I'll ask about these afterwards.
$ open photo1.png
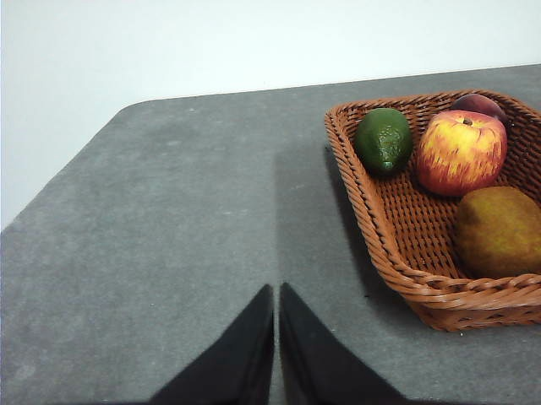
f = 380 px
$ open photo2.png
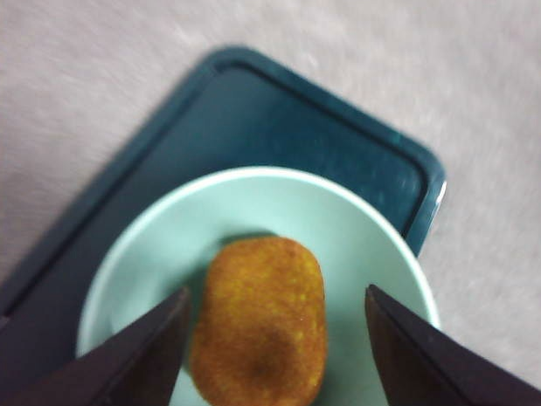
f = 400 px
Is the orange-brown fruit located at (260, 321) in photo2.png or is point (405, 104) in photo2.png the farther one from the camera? point (405, 104) in photo2.png
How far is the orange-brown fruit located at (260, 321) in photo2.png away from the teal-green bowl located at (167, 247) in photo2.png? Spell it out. five centimetres
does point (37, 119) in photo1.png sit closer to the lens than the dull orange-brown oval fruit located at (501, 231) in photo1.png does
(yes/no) no
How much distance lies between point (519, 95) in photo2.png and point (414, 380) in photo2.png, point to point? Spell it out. twenty-five centimetres
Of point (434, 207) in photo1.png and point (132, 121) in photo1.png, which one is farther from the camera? point (132, 121) in photo1.png
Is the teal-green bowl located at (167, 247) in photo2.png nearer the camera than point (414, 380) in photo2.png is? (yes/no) no
